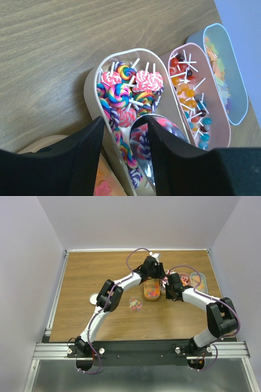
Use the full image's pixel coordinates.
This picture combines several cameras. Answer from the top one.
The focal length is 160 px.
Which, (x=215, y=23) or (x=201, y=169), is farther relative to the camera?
(x=215, y=23)

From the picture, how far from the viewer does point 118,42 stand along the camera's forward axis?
217 millimetres

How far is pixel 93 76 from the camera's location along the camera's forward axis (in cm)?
15.8

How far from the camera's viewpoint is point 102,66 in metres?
0.18

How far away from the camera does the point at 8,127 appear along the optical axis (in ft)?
0.47

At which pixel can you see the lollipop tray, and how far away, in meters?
(90,83), 0.159 meters

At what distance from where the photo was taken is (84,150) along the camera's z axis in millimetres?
89

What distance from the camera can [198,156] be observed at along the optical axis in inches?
1.60

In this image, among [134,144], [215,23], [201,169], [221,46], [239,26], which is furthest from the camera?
[239,26]

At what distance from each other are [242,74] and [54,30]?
476 mm

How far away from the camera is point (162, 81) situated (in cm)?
20.4

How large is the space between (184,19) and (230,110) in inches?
8.42

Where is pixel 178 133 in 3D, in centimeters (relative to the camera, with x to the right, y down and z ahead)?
(4.1, 2.9, 14.0)

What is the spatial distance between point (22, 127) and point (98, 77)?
0.09 m

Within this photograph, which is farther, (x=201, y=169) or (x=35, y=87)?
(x=35, y=87)

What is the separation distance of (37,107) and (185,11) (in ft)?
1.01

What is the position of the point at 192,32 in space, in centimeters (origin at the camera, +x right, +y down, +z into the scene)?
(12.2, -13.5, 31.7)

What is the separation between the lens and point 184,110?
0.26 m
